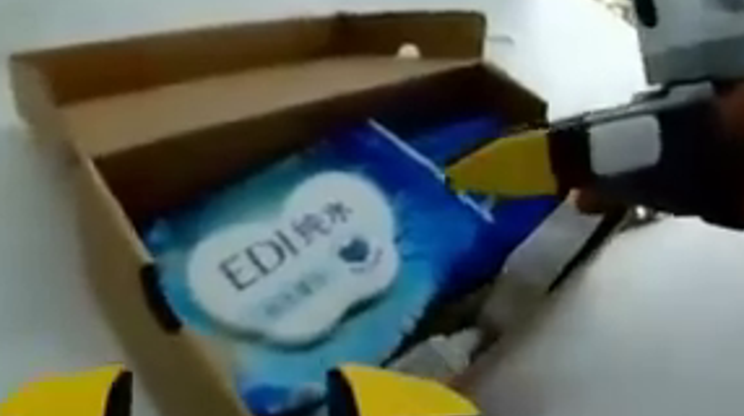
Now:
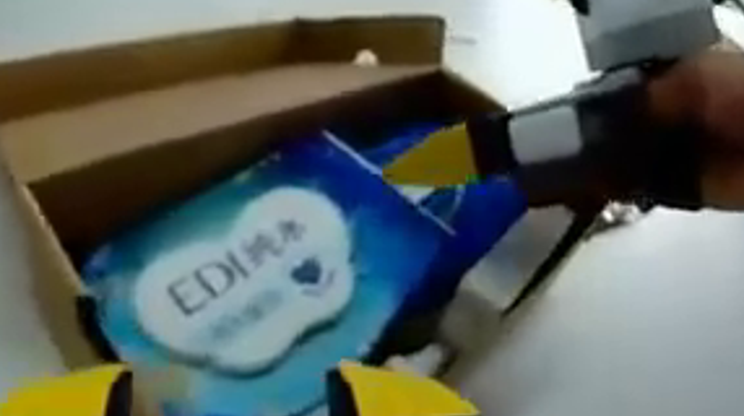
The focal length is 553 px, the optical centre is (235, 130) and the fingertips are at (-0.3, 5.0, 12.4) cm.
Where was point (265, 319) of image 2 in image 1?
[314, 294]
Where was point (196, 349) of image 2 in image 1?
[247, 323]
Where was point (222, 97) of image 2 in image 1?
[272, 85]
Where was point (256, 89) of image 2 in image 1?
[304, 78]
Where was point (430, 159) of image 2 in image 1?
[498, 160]
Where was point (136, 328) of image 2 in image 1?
[191, 302]
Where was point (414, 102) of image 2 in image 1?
[458, 95]
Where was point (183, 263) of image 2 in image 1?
[235, 241]
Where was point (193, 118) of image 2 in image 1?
[246, 103]
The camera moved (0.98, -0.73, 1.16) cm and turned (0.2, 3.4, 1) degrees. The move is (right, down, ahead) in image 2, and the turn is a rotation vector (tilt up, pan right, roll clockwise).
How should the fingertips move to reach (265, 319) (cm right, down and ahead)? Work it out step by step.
Match in image 1: (314, 294)
Lens distortion: small
With the camera's turn undone = (314, 294) rotated by (-0.2, -3.4, -1) degrees = (284, 294)
Parallax in y = 294 − 319 = -25 px
Pixels from centre = 294 − 130 = 164 px
Depth = (focal length × move down − pixels from centre × move ahead) / parallax = (553 × (-0.73) − 164 × 1.16) / (-25) = (-403.69 − 190.24) / (-25) = -593.93 / (-25) = 23.8 cm
Right of the camera ≈ 1.4 cm
Down from the camera ≈ 8.5 cm
From the fingertips = (right, down, depth) − fingertips = (1.4, 8.5, 23.8) − (-0.3, 5.0, 12.4) = (1.7, 3.5, 11.4) cm
Between the fingers? no
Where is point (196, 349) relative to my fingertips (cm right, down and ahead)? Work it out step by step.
Match in image 1: (247, 323)
Lens distortion: too large to triangulate
Depth ≈ 21.9 cm
Right of the camera ≈ -1.6 cm
Down from the camera ≈ 9.2 cm
From the fingertips = (right, down, depth) − fingertips = (-1.6, 9.2, 21.9) − (-0.3, 5.0, 12.4) = (-1.3, 4.2, 9.5) cm
Between the fingers? no
